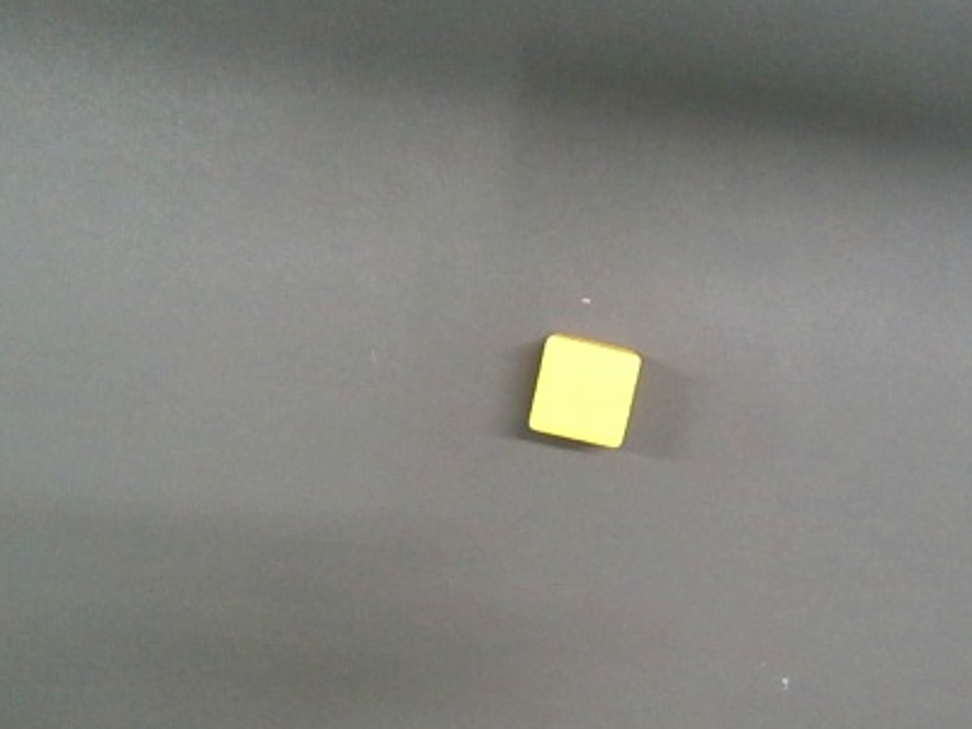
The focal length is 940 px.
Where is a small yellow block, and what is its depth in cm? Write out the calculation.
Location: (584, 390)
Opposite edges: (537, 380), (632, 401)
Apparent size = sqrt((632 - 537)^2 + (401 - 380)^2) = 97 px
Physical size: about 5.0 cm
Distance = focal length * physical size / apparent size = 940 * 5.0 / 97 = 48.5 cm
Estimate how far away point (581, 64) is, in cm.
50.6
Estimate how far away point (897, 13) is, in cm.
50.0
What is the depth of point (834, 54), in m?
0.504
